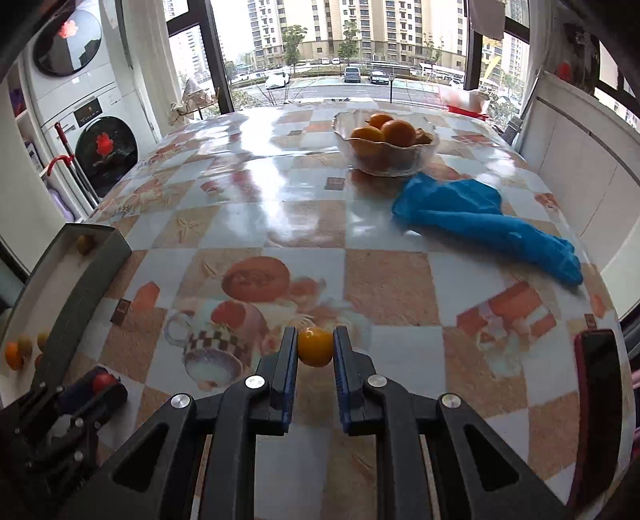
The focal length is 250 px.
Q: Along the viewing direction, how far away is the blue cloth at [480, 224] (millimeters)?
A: approx. 168 millimeters
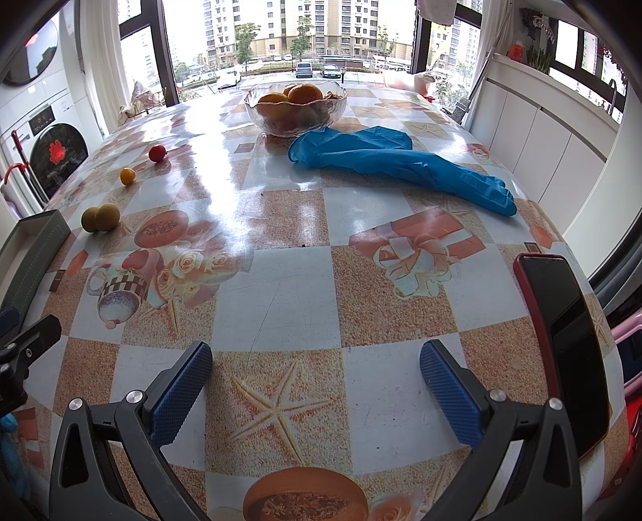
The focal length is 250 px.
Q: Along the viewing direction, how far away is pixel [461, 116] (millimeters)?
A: approx. 1205 millimeters
